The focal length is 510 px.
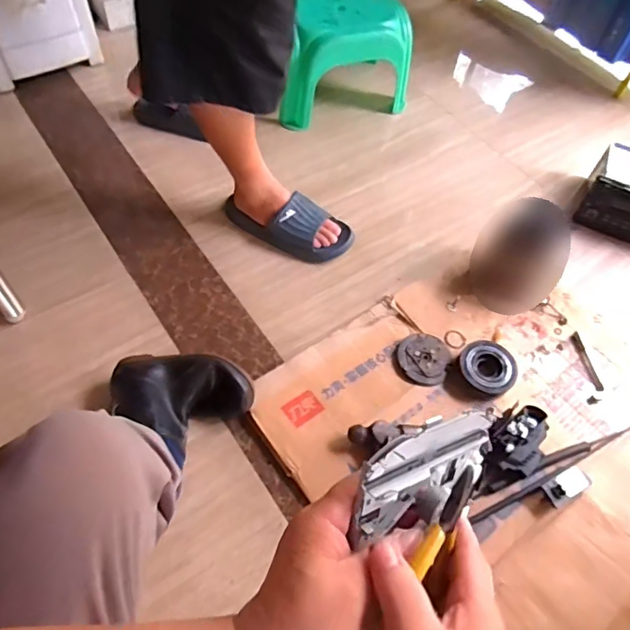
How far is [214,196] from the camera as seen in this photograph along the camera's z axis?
1.188m

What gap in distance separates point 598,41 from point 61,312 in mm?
1578

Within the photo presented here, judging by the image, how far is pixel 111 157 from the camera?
4.170ft

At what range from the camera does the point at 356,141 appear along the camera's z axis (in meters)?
1.373

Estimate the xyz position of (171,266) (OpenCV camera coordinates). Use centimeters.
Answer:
(-29.8, -10.1, 105.6)

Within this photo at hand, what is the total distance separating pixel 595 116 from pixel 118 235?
4.494 ft

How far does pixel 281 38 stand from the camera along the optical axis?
29.63 inches

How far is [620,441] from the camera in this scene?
0.891 meters

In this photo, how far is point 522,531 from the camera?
2.593ft

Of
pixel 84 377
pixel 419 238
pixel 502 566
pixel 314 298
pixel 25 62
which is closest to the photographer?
pixel 502 566

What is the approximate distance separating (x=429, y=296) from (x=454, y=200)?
0.322 metres

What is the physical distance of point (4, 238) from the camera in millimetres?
1009

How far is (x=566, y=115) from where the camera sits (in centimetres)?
149.1

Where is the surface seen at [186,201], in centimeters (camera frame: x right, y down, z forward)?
(-29.9, -26.5, 118.3)

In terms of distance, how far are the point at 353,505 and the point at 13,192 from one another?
1117mm

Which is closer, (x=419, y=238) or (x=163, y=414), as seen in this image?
(x=163, y=414)

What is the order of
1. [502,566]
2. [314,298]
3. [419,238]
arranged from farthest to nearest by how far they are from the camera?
[419,238] > [314,298] > [502,566]

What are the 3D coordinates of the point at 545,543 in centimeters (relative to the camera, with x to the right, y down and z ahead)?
(35.5, 35.2, 78.3)

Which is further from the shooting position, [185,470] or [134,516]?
[185,470]

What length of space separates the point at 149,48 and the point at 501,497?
2.912 feet

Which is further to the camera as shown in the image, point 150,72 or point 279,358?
point 279,358

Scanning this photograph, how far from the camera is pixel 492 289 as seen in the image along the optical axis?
1.054 meters

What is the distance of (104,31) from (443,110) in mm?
1072
